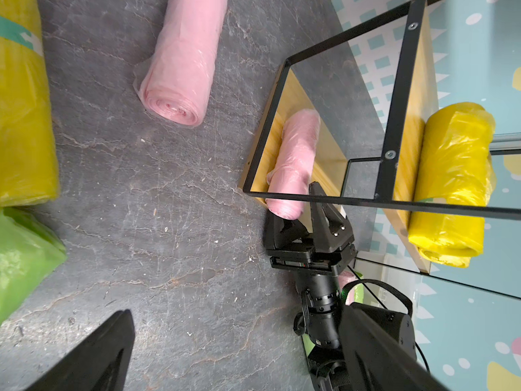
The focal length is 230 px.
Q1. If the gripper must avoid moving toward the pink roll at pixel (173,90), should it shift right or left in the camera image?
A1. Right.

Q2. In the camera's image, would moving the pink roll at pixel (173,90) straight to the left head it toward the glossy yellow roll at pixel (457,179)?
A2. No.

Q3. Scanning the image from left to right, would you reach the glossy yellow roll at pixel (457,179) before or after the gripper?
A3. After.

